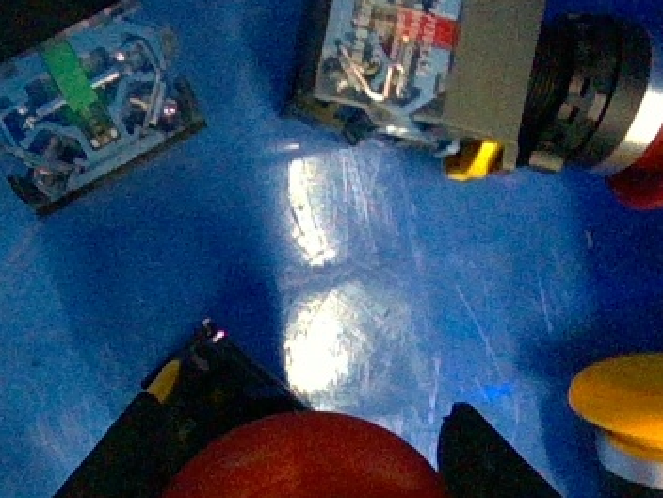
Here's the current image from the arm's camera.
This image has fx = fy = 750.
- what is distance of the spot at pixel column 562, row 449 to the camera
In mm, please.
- I'd say 175 mm.
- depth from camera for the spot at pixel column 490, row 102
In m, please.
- 0.140 m, roughly.
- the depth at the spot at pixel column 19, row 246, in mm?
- About 144 mm from the camera.
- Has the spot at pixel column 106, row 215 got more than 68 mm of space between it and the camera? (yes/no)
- Yes
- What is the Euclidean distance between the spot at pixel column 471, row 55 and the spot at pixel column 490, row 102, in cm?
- About 0.9 cm, straight-line.
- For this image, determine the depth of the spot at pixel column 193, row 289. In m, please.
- Roughly 0.153 m.
